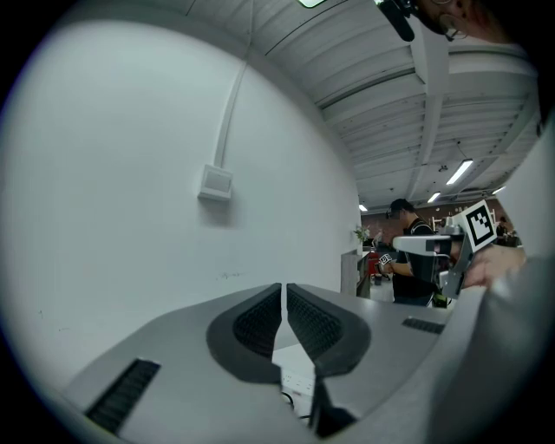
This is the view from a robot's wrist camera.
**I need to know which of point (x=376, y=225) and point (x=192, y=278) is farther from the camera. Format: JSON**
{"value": "point (x=376, y=225)"}

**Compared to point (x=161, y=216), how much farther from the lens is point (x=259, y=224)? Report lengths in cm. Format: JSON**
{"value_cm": 21.3}

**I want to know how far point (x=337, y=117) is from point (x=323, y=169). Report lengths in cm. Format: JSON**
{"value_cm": 79.4}

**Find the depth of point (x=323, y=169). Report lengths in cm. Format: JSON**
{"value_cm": 93.4}

